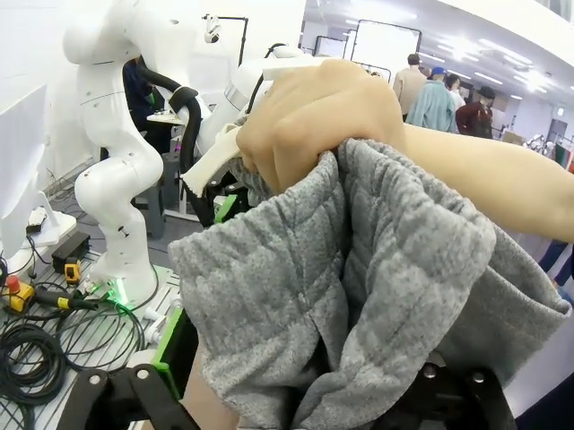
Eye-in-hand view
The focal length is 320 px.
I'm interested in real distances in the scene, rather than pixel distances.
Pixel [110, 267] and pixel [538, 127] sit about 707 cm from each other.
When pixel [98, 268] and pixel [538, 127] are compared by distance to the camera, the closer is pixel [98, 268].
The scene depth at pixel [33, 373] is 50 cm.
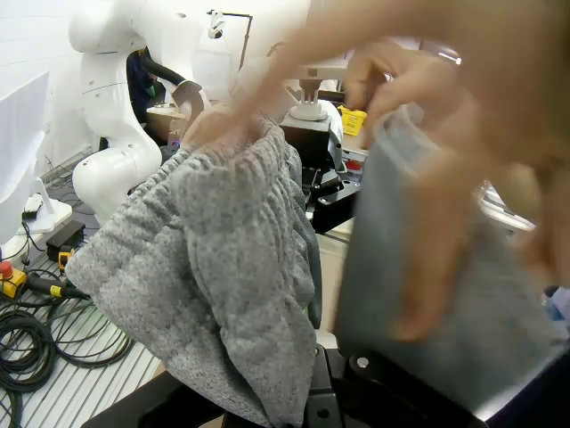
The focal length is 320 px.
Pixel [40, 267] and pixel [38, 127] sit about 50 cm from each other.
When pixel [40, 267] and pixel [85, 148] are compared by distance to the camera, the closer is pixel [40, 267].
The scene depth at pixel [38, 127] is 85 cm.
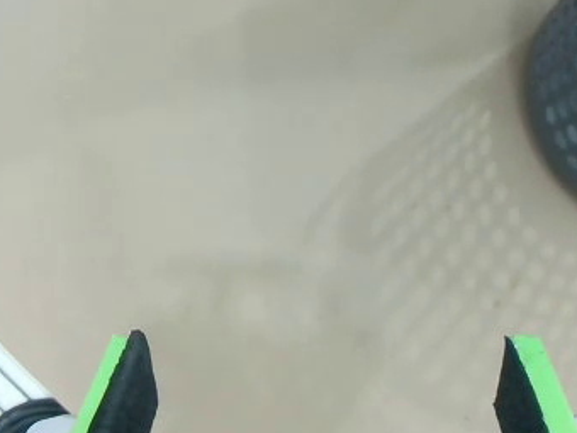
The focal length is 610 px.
Pixel [7, 204] and pixel [308, 308] sit about 23 cm from each other.
The scene depth at pixel [404, 432] is 42 cm.
